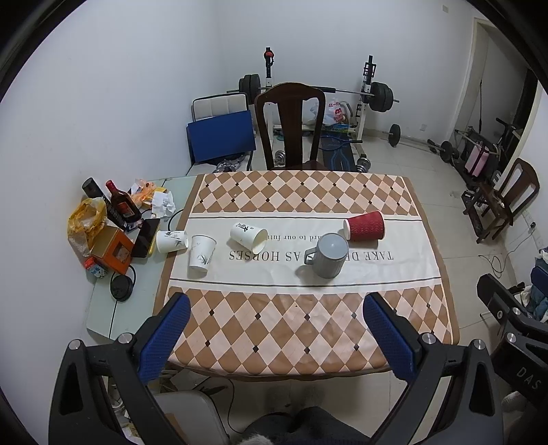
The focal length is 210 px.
[INFO] camera distance the wooden chair @ (291, 127) minus the grey mug @ (327, 255): 657 mm
[INFO] the checkered cloth @ (301, 318) distance from lens: 476 mm
[INFO] the red ribbed paper cup @ (365, 226) ↔ the side table @ (103, 308) distance: 853 mm
[INFO] the checkered cloth @ (301, 318)–the grey mug @ (327, 255) distance: 166 mm
